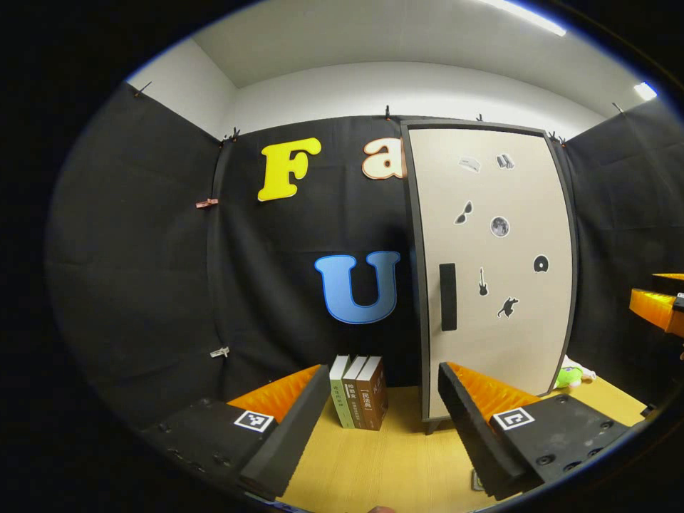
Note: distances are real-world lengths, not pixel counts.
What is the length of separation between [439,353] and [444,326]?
8.7 centimetres

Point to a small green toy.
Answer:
(569, 375)

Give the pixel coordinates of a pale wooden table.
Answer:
[390,463]

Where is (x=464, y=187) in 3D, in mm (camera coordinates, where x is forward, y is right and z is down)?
(386, 239, -159)

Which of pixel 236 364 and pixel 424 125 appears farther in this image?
pixel 236 364

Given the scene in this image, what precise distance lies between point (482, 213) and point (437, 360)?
0.365 m

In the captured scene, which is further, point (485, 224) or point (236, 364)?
point (236, 364)

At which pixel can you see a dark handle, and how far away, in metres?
[449, 296], 0.382 metres

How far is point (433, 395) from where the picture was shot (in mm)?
429

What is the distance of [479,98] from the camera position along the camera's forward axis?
2.531 feet

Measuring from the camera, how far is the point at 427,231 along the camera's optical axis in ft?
1.351

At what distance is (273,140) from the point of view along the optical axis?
92.1 cm

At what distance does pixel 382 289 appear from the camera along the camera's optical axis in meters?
0.861

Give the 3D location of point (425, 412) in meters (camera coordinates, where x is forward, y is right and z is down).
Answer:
(0.434, 0.193, 0.470)

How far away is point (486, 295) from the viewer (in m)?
0.376

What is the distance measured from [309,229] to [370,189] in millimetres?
299

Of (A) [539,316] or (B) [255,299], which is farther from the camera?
(B) [255,299]

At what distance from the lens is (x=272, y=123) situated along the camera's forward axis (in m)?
0.940

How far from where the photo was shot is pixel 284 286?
90.7 centimetres

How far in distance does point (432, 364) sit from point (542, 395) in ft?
1.277
